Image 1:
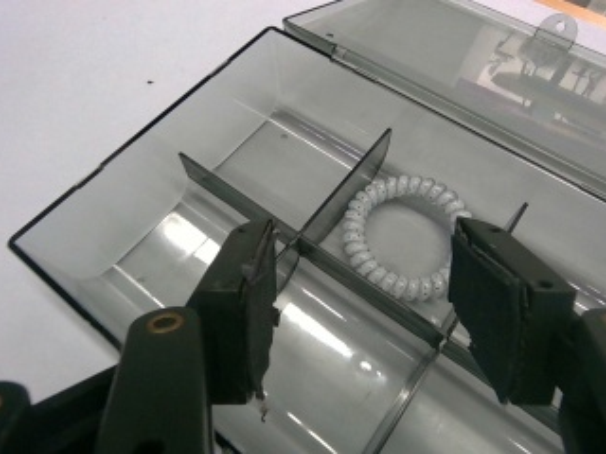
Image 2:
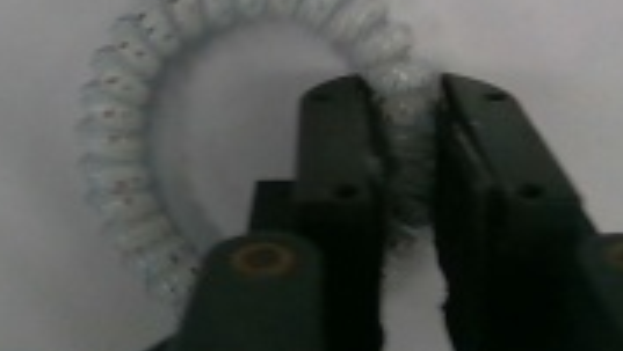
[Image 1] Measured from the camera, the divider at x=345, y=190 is 6.2 inches away.
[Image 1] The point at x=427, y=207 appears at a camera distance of 6.6 inches.
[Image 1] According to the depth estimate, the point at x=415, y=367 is 5.6 inches from the camera.
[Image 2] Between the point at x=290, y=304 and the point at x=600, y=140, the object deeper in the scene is the point at x=600, y=140.
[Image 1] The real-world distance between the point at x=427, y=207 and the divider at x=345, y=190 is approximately 1.5 inches.
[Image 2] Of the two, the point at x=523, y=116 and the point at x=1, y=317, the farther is the point at x=1, y=317.
